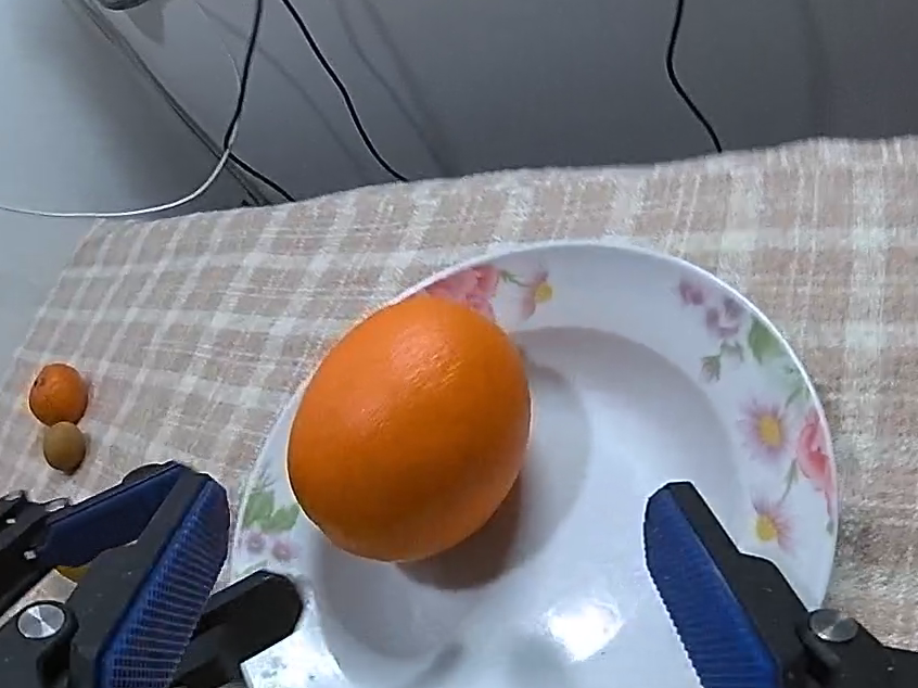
Query: Which side edge of the image, right or left, would the smaller tan round fruit at 66,448 reach if pushed sideways along the longest route out?
A) left
B) right
Result: B) right
Query: Would it be accurate to say the large orange at 410,429 is farther from the camera than the smaller tan round fruit at 66,448?
A) yes
B) no
Result: B) no
Query: In a camera frame with z pointing forward, is the z-offset from the smaller tan round fruit at 66,448 to the large orange at 410,429 positive or negative?
A) positive
B) negative
Result: B) negative
Query: From this camera angle, which side of the large orange at 410,429 should you search to find the smaller tan round fruit at 66,448: left or right?
A) left
B) right
Result: A) left
